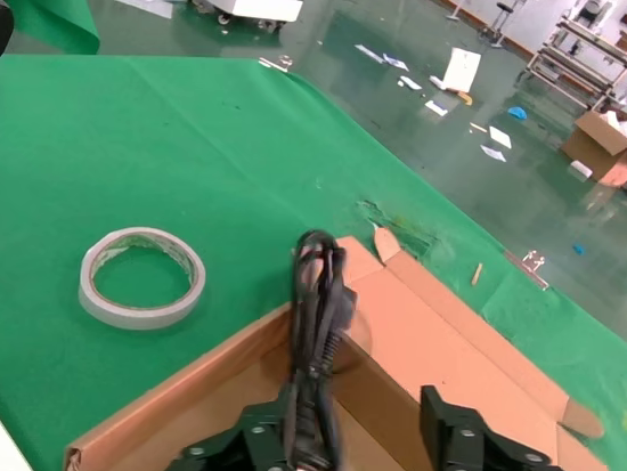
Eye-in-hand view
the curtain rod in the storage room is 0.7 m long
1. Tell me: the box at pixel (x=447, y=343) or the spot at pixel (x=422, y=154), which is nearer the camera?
The box at pixel (x=447, y=343)
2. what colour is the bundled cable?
black
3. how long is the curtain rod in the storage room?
0.7 m
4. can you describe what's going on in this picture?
a gripper is over an open cardboard box on a table covered in green cloth, with a bundled cable between its fingers. a roll of tape sits on the cloth to the left. beyond the table, the shiny floor is littered with scraps of paper and other bits, and there's another cardboard box near a metal rack.
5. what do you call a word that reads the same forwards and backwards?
a palindrome
